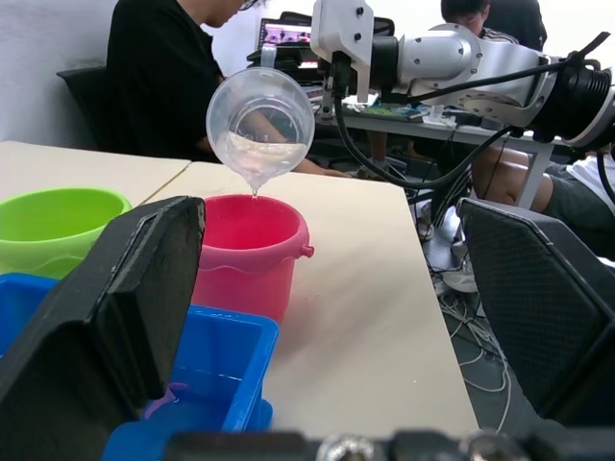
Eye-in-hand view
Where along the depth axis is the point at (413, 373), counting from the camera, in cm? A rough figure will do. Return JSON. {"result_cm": 30}
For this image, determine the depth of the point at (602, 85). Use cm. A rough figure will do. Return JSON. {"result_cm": 30}
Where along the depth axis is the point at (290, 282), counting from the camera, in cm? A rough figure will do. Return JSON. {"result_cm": 32}
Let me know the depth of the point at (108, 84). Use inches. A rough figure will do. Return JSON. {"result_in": 37}
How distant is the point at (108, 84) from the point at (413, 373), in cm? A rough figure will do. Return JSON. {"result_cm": 97}
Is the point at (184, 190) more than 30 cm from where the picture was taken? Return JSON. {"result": true}
